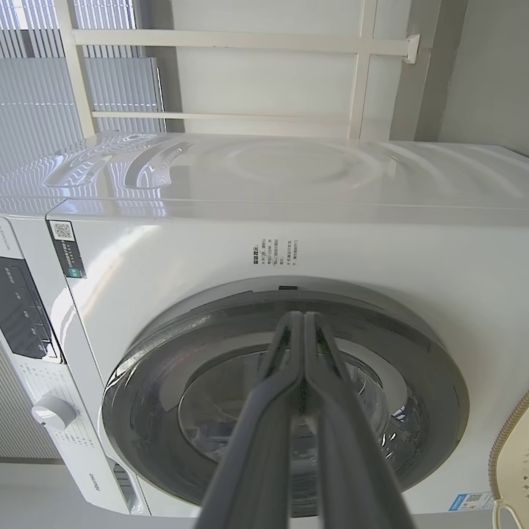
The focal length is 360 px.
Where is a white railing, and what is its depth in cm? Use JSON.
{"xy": [363, 45], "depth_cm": 93.5}
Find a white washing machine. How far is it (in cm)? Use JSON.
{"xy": [144, 247], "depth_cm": 35.8}
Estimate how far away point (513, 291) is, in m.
0.39
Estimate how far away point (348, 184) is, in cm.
44.9
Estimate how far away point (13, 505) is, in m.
1.58
